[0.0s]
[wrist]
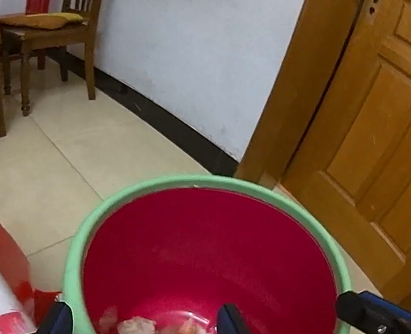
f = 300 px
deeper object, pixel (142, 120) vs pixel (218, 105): pixel (142, 120)
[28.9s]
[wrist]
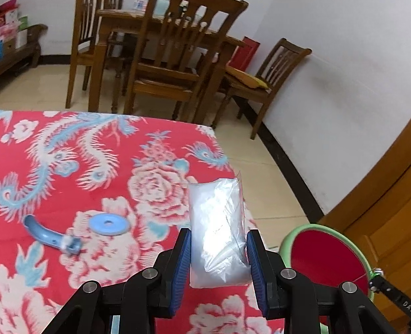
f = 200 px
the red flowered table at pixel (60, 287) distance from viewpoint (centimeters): 14.4
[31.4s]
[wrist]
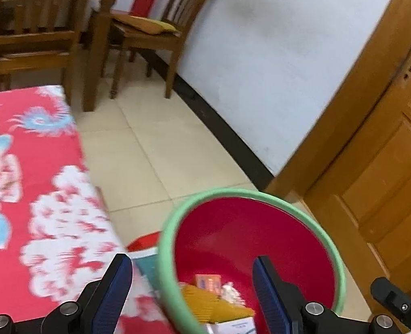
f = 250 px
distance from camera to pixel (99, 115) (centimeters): 125.6
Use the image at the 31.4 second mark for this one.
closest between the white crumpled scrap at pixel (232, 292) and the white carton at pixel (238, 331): white carton
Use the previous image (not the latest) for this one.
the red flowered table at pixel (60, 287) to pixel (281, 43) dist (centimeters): 198.1
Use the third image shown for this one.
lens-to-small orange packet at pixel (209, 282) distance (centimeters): 44.1
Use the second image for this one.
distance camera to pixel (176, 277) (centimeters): 7.3
